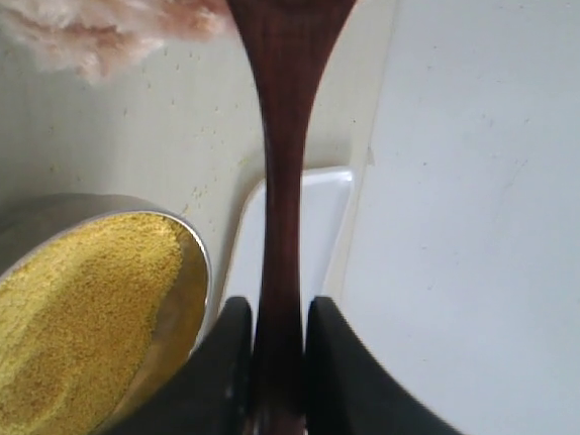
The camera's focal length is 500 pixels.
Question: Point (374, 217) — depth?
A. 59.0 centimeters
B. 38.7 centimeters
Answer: A

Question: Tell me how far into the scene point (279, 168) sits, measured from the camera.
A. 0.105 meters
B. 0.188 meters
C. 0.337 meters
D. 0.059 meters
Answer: A

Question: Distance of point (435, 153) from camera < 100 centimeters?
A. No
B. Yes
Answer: B

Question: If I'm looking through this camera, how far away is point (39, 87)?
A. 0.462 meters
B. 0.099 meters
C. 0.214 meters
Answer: C

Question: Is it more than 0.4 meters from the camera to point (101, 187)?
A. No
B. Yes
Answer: A

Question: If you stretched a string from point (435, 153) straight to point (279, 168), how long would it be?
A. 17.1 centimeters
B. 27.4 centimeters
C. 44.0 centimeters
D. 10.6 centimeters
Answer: C

